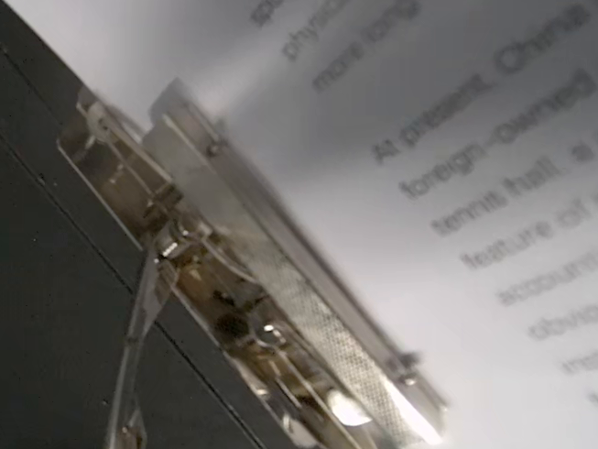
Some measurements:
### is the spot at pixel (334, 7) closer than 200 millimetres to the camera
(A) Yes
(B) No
A

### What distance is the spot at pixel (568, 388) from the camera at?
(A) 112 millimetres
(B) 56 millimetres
A

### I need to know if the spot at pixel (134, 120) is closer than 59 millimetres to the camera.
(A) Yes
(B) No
B

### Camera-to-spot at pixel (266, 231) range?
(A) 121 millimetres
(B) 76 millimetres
A

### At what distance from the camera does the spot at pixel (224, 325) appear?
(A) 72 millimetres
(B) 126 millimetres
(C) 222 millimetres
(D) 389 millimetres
B

